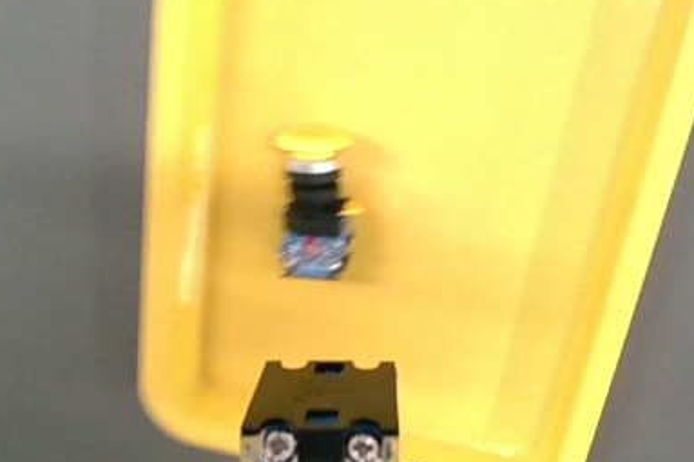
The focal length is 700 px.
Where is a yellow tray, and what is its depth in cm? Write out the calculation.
Pixel: (506, 31)
Edges: (149, 135), (661, 216)
Apparent span = sqrt((661 - 149)^2 + (216 - 135)^2) = 518 px
Physical span: about 26.7 cm
Distance from the camera = focal length * physical span / apparent span = 700 * 26.7 / 518 = 36.1 cm
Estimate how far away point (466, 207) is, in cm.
38.7
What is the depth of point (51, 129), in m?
0.410
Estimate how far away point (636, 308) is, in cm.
39.1
